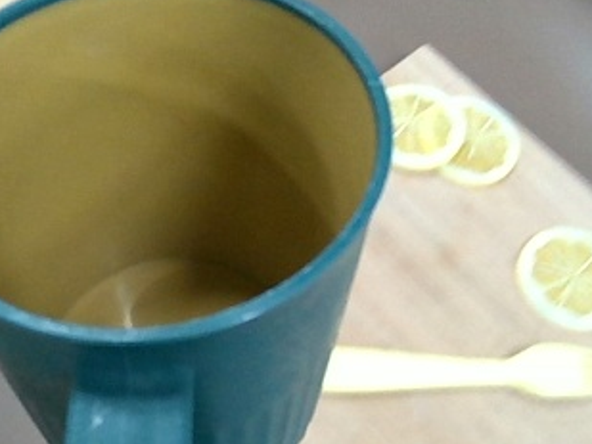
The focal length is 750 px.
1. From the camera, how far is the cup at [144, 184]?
17.8 centimetres
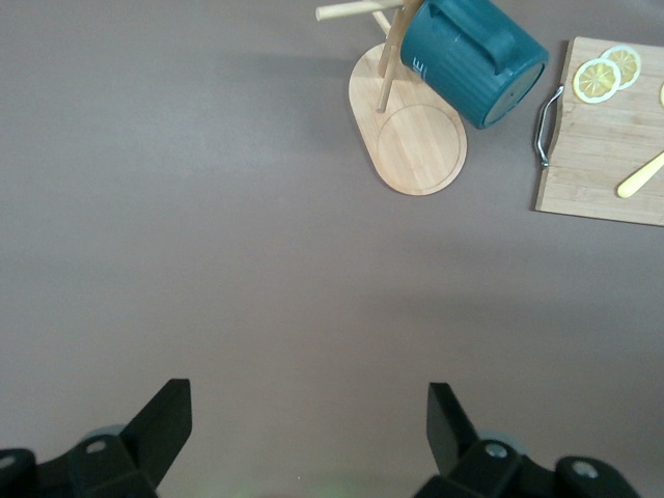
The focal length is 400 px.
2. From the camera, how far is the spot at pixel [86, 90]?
58.1 centimetres
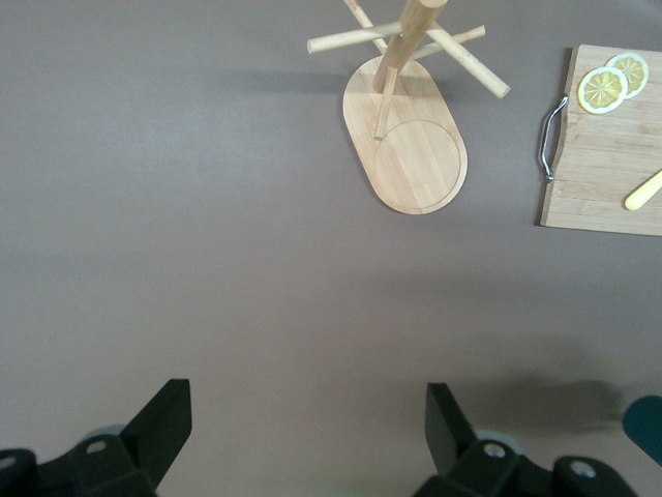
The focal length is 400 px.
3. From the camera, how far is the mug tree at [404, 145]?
55.0 centimetres
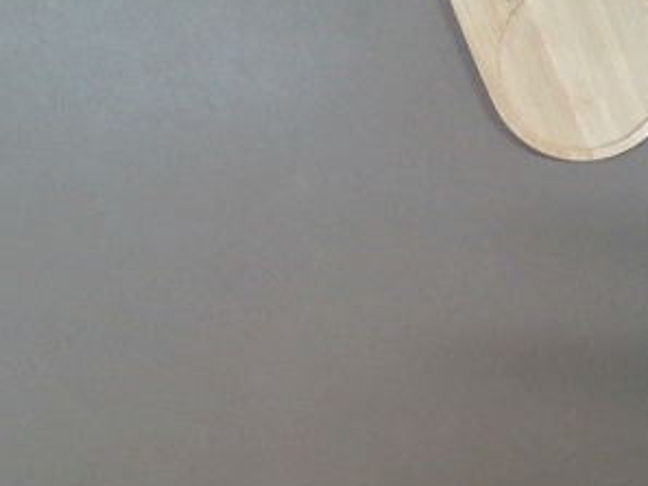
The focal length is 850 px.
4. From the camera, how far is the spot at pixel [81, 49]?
61.7 centimetres
